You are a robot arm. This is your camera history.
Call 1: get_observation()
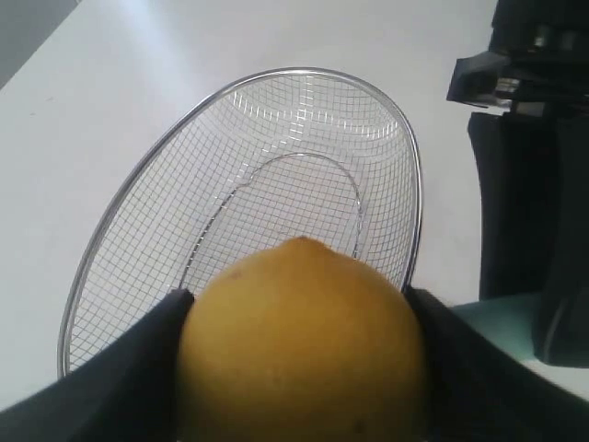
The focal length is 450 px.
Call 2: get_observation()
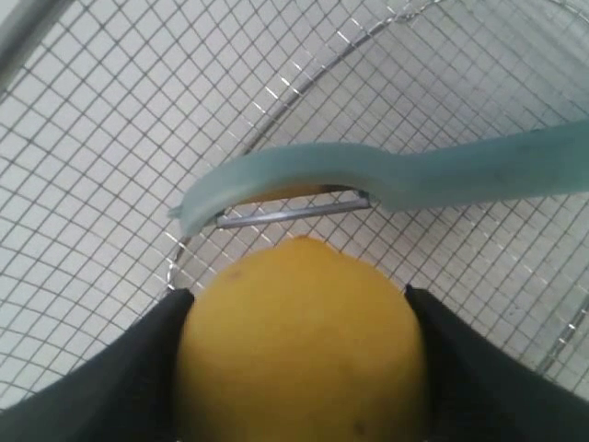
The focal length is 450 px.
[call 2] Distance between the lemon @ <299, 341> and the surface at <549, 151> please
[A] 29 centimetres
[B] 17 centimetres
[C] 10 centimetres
C
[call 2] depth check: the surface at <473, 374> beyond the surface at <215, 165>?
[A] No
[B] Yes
A
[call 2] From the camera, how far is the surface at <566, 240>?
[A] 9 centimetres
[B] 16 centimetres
B
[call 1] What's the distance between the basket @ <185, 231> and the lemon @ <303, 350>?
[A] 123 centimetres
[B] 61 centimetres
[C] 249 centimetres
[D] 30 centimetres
D
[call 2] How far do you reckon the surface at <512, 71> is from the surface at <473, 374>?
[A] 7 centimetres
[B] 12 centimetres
B
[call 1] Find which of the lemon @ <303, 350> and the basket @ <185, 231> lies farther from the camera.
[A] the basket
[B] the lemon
A
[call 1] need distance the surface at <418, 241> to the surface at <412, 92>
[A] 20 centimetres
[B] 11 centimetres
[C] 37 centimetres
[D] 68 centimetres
A
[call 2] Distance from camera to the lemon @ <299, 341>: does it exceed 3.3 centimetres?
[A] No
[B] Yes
B
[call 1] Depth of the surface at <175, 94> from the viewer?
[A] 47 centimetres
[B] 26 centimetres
A
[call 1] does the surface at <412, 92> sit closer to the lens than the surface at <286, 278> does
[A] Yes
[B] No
B
